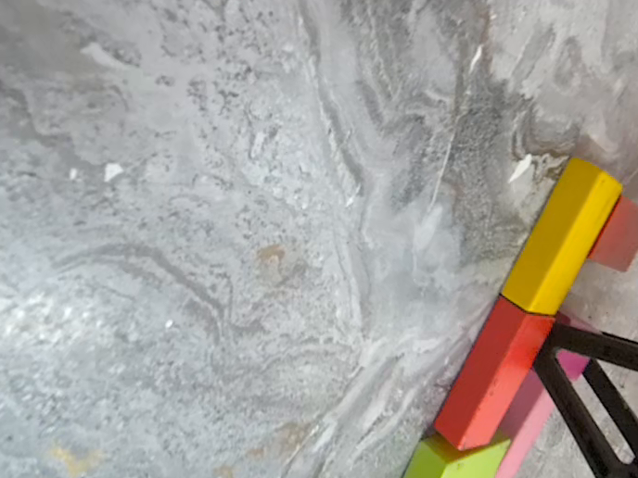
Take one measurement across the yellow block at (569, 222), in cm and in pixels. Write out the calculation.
Actual span ≈ 5.9 cm
Edges: (523, 310), (599, 168)
Apparent span = √((599 - 523)² + (310 - 168)²) = 161 px
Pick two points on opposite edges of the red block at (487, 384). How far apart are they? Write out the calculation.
Actual span ≈ 6.0 cm
Edges: (455, 447), (525, 312)
Apparent span = √((525 - 455)² + (447 - 312)²) = 152 px
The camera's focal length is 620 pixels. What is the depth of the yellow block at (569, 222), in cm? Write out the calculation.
Depth = focal length × actual span / apparent span = 620 × 5.9 / 161 = 22.7 cm
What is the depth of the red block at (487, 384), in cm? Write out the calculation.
Depth = focal length × actual span / apparent span = 620 × 6.0 / 152 = 24.5 cm
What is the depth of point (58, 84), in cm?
10.4
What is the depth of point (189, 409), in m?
0.16
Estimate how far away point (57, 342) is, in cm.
12.4
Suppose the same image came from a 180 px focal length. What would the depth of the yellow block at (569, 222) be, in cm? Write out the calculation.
Depth = focal length × actual span / apparent span = 180 × 5.9 / 161 = 6.6 cm
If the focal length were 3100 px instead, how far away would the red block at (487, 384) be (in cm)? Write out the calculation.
Depth = focal length × actual span / apparent span = 3100 × 6.0 / 152 = 122.4 cm
